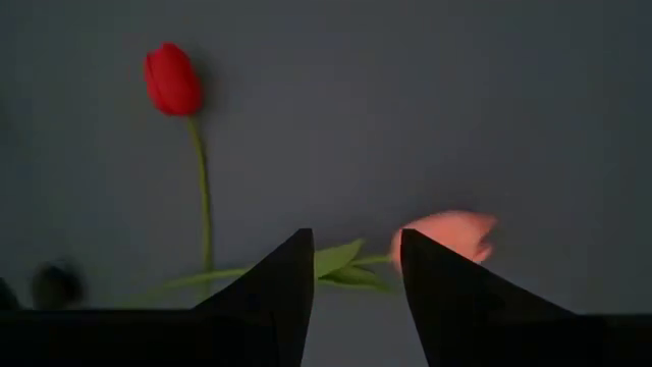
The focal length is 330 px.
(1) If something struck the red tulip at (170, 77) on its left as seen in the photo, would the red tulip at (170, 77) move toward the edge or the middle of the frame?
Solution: the middle
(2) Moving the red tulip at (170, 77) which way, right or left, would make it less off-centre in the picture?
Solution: right
